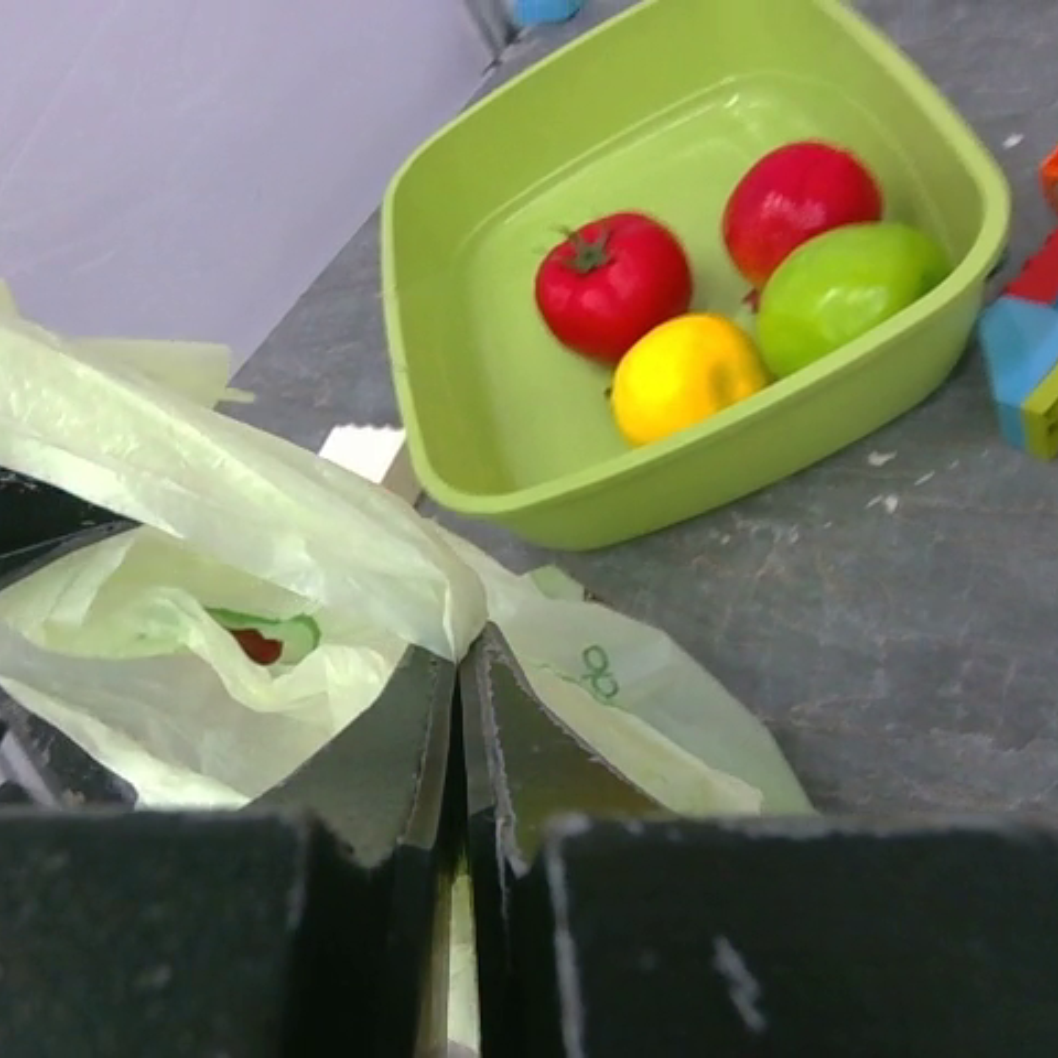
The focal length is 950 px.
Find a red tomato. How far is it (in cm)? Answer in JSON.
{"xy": [613, 287], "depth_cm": 47.9}
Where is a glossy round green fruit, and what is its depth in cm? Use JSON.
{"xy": [854, 276], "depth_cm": 38.5}
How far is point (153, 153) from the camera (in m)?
0.735
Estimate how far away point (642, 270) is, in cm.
47.6
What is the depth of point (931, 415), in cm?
41.8
